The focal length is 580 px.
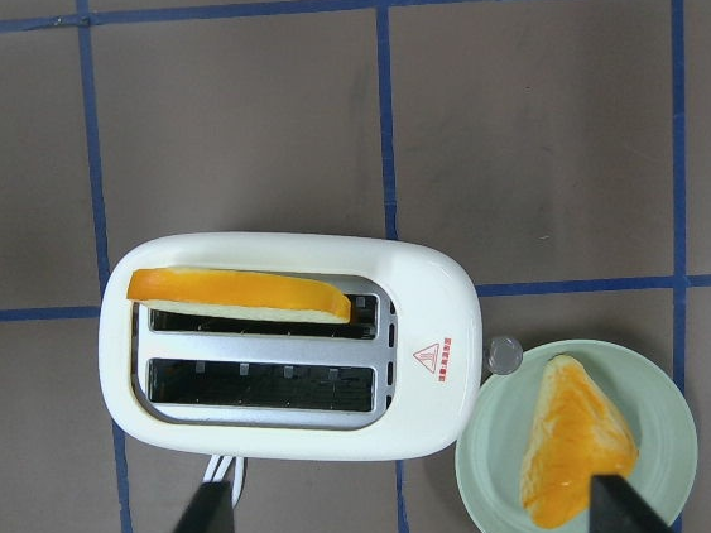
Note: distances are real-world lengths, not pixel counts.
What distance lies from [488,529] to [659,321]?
228 mm

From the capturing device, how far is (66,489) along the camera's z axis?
51.7 cm

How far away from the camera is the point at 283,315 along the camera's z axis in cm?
28.8

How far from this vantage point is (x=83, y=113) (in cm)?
48.8

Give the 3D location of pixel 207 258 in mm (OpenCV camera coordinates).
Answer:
(-83, -5, 331)

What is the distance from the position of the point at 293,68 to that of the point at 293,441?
30.0 centimetres

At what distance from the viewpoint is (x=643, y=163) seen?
478 mm

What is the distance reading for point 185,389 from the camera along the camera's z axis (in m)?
0.356

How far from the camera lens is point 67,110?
48.8cm

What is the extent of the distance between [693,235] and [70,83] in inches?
20.95

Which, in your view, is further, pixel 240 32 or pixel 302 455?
pixel 240 32

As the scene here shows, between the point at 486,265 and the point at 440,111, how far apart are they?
133 mm

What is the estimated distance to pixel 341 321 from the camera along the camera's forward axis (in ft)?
1.085

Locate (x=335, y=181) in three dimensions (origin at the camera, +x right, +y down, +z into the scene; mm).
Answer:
(-17, -71, 487)

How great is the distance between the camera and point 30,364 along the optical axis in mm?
508

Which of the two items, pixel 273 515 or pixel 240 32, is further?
pixel 273 515

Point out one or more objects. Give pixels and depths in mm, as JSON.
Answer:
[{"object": "toaster", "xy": [431, 303], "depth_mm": 328}]

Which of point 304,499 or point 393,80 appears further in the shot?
point 304,499
